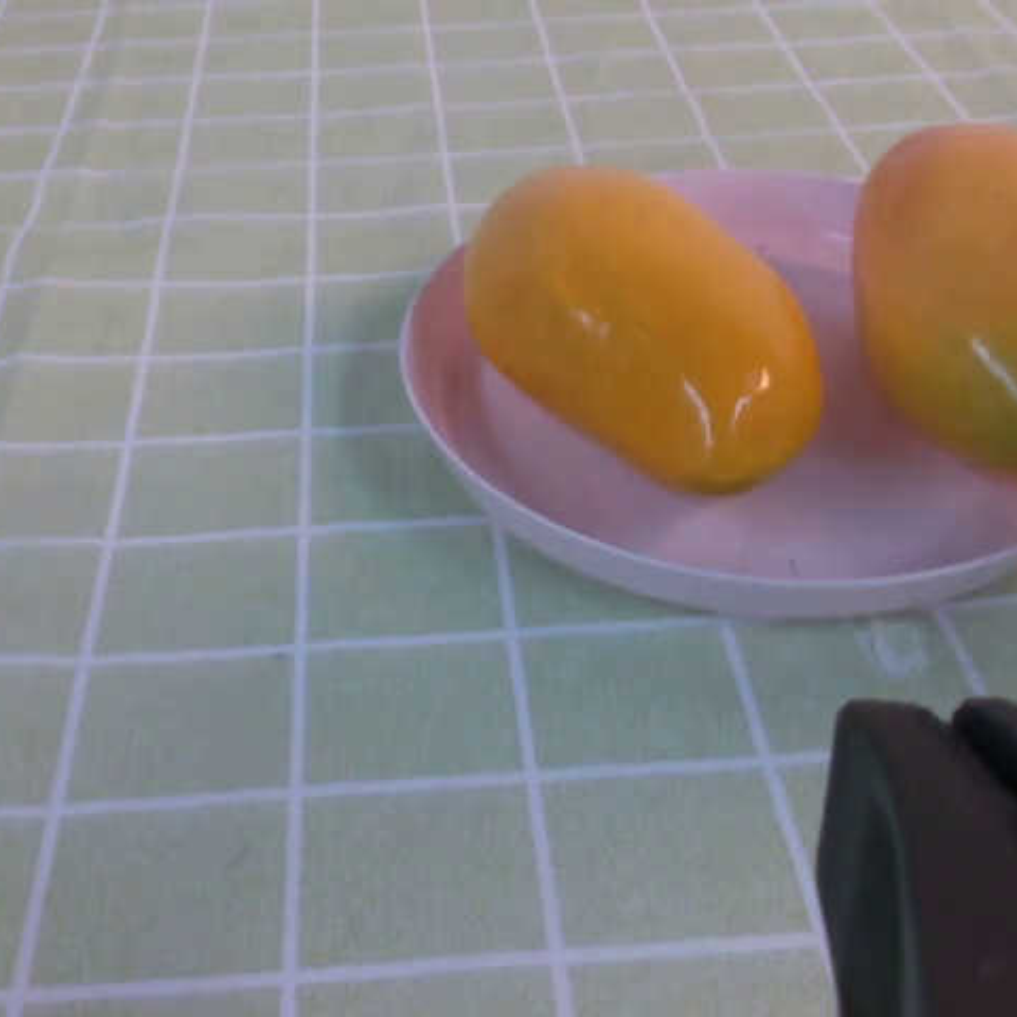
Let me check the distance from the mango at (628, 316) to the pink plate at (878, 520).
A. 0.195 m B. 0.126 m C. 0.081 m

C

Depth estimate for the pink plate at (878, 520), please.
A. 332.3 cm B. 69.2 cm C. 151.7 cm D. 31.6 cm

D

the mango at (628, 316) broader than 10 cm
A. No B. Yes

A

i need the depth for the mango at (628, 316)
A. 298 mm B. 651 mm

A

